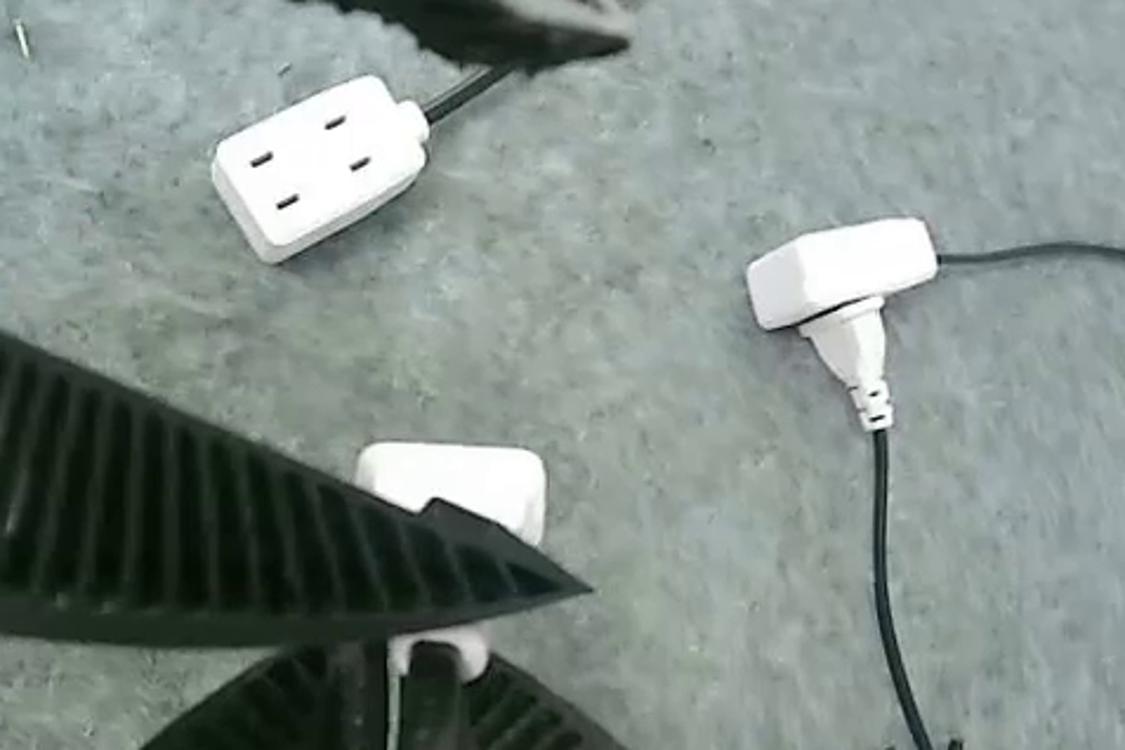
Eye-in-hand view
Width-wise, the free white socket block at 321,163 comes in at 3 cm.
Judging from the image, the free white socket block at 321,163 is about 6 cm long.
